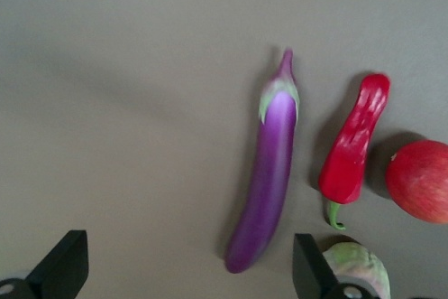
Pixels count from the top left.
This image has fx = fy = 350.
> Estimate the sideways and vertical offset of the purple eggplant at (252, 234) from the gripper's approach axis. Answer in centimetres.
5.2 right, 7.4 down
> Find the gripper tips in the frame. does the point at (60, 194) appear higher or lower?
higher
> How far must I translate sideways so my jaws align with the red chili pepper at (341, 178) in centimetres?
13.9 right
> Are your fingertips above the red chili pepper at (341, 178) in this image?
no
